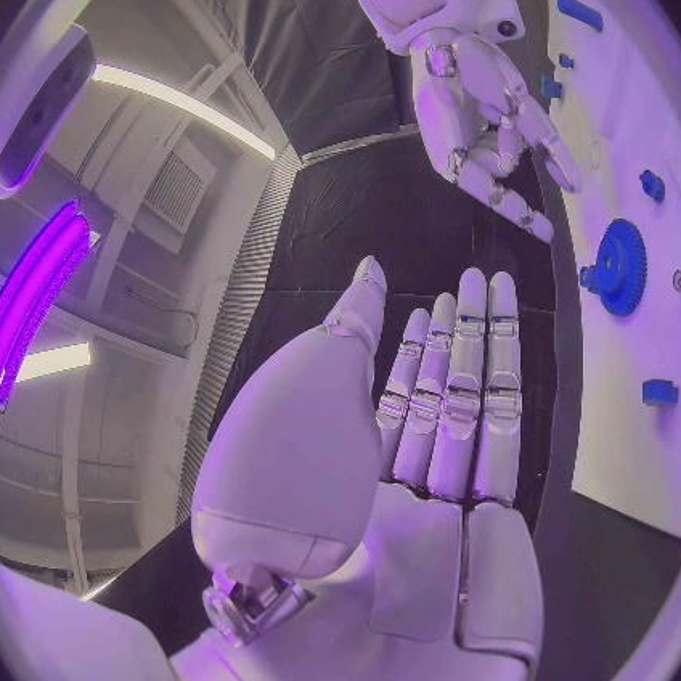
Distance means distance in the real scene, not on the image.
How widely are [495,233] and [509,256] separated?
0.088 metres

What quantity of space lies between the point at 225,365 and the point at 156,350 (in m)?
0.669

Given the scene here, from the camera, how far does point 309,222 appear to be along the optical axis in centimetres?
109.8

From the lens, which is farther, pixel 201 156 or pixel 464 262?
pixel 201 156

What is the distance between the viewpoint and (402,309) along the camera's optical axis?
2.404 ft

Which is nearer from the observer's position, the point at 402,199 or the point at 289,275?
the point at 402,199

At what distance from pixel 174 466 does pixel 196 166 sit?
1.938m

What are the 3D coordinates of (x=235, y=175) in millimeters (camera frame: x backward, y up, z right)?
(-1687, 1239, -980)

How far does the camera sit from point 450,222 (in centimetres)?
71.7

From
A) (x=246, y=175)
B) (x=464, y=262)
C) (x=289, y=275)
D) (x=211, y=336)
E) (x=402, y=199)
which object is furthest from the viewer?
(x=246, y=175)

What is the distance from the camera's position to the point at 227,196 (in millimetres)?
1627

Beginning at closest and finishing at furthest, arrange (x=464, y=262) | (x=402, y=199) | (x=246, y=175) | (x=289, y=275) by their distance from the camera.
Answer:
(x=464, y=262) < (x=402, y=199) < (x=289, y=275) < (x=246, y=175)

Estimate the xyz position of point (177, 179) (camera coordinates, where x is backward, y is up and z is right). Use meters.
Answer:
(-1.301, 1.066, -1.319)

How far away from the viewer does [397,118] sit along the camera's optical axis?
0.928 m

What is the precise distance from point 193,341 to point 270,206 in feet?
3.100

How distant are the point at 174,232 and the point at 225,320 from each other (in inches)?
34.10

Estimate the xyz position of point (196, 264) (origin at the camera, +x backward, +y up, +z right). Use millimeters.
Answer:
(-1478, 498, -1142)

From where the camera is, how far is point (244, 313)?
3.855 feet

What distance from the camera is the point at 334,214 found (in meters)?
1.020

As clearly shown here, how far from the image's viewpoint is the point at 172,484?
1.115m

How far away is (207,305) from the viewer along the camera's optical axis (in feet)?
4.592

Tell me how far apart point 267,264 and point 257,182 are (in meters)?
0.869

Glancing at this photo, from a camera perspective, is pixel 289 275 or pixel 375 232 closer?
pixel 375 232
